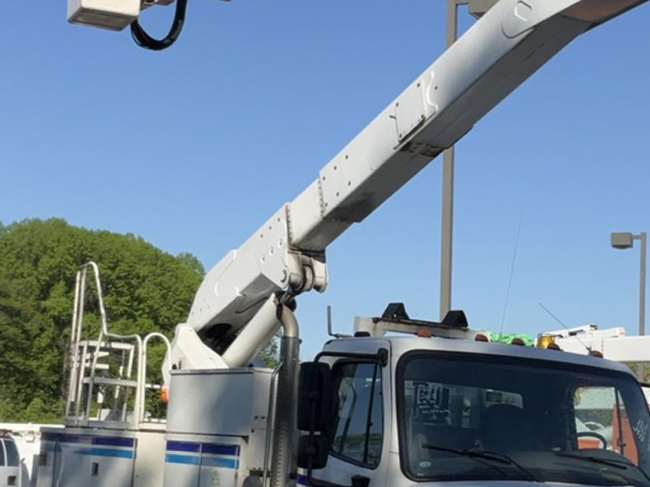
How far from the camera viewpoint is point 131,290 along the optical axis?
74481 mm

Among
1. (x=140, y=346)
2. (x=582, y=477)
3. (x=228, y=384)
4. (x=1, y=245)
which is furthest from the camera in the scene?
(x=1, y=245)

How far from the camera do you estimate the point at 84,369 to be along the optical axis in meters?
12.9

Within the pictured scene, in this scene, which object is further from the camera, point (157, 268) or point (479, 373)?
point (157, 268)

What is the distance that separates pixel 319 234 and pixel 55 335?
214 feet

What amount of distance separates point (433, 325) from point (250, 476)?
5.20ft

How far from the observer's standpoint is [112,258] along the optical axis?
75.2 meters

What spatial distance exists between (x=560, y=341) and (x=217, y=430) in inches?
286

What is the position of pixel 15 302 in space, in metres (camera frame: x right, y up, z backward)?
(-15.21, -2.92, -71.27)

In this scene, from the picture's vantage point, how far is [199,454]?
10221mm

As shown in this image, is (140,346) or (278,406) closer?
(278,406)

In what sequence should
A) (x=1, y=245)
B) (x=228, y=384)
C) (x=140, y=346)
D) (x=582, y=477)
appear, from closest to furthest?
(x=582, y=477)
(x=228, y=384)
(x=140, y=346)
(x=1, y=245)

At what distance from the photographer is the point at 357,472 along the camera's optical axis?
8.44m

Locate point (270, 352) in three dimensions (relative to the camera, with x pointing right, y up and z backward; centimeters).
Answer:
(-46, -91, -1199)

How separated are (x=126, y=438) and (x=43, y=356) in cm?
6370

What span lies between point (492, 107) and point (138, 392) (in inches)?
172

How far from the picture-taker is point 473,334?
375 inches

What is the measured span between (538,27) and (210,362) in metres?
4.48

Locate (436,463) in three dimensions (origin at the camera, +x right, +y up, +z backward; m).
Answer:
(0.64, -1.26, -8.13)

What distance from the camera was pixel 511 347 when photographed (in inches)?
344

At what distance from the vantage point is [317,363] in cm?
874

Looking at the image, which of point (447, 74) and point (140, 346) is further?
point (140, 346)

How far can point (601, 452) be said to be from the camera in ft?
28.2
